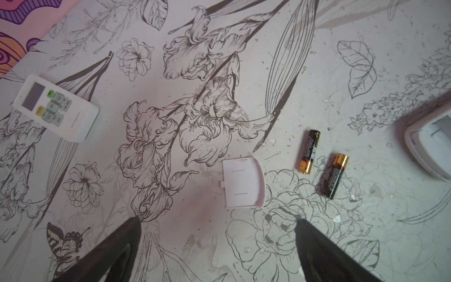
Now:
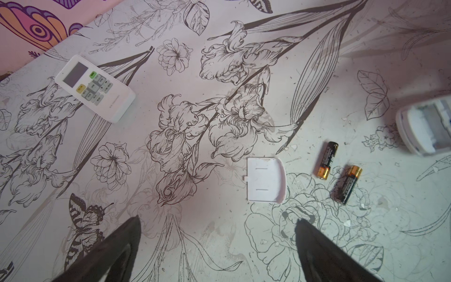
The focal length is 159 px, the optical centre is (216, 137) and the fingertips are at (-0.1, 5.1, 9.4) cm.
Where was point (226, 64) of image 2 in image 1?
[191, 59]
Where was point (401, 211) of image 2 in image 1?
[396, 198]
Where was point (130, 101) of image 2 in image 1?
[93, 116]
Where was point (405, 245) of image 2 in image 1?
[403, 236]
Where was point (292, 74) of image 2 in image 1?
[264, 58]
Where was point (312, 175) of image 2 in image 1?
[294, 170]
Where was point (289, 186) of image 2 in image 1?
[270, 185]
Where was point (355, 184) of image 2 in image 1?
[343, 174]
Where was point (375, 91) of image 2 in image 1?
[359, 63]
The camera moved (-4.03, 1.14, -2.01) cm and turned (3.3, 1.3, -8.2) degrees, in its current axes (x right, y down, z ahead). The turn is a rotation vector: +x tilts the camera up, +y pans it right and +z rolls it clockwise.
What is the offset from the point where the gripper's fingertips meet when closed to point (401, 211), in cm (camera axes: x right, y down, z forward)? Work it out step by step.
Same point in image 1: (396, 198)
Lens distortion: small
Without the rotation = (396, 198) rotated by (-3.3, -1.3, 8.2) degrees = (382, 232)
Disparity in y = 232 - 211 = 21 px
Pixels from centre = 232 - 137 = 95 px
Depth = (focal length * move down - pixels from centre * move ahead) / disparity = (159 * 1.14 - 95 * (-2.01)) / 21 = (181.26 - (-190.95)) / 21 = 372.21 / 21 = 17.7 cm
Right of the camera ≈ 20.6 cm
Down from the camera ≈ 7.7 cm
Offset = (right, down, depth) - fingertips = (20.6, 7.7, 17.7) - (-0.1, 5.1, 9.4) = (20.7, 2.6, 8.3) cm
Would the fingertips close on that exact spot? no
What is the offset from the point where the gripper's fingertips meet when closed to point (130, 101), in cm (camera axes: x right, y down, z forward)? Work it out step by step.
Same point in image 1: (93, 116)
Lens distortion: small
Without the rotation = (93, 116) rotated by (-3.3, -1.3, 8.2) degrees = (92, 107)
Disparity in x = 92 - 130 = -38 px
Pixels from centre = 92 - 216 = -124 px
Depth = (focal length * move right - pixels from centre * move ahead) / disparity = (159 * (-4.03) - (-124) * (-2.01)) / (-38) = (-640.77 - 249.24) / (-38) = -890.01 / (-38) = 23.4 cm
Right of the camera ≈ -12.7 cm
Down from the camera ≈ -5.0 cm
Offset = (right, down, depth) - fingertips = (-12.7, -5.0, 23.4) - (-0.1, 5.1, 9.4) = (-12.6, -10.1, 14.0) cm
Would the fingertips close on that exact spot? no
